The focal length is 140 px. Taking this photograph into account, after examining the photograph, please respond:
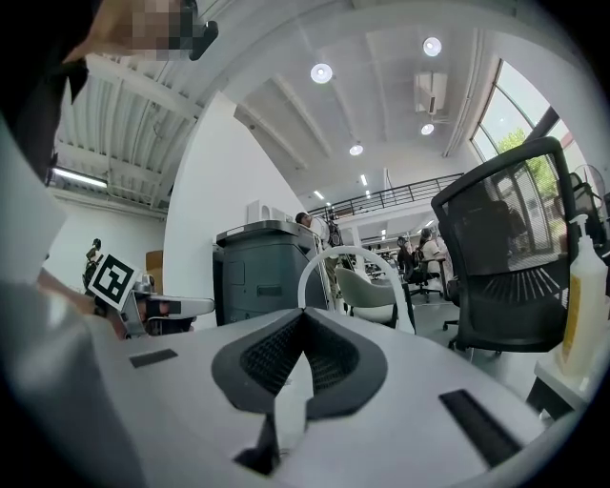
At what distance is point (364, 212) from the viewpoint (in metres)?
5.558

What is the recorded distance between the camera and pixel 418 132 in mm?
4009

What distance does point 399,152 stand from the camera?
15.906 feet

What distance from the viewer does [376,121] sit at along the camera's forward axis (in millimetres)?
4161

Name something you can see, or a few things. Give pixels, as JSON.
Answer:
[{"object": "bottle", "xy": [583, 305]}]

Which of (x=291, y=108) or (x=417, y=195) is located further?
(x=417, y=195)

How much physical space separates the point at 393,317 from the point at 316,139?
638.5 centimetres

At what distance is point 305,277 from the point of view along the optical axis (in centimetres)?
28.5

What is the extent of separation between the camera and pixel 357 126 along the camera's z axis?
4.489 metres

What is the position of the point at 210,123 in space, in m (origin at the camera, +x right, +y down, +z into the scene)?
(-0.704, -0.865, 0.774)

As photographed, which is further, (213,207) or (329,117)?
(329,117)

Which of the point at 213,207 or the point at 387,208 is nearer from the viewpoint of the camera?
the point at 213,207

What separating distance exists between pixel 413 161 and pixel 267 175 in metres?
5.864

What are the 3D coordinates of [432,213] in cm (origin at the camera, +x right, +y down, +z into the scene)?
(505.1, -105.9, 463.8)

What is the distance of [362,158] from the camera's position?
556.0cm

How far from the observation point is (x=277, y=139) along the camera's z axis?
4.993 m

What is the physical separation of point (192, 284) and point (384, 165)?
7132 millimetres

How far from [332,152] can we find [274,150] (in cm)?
244.7
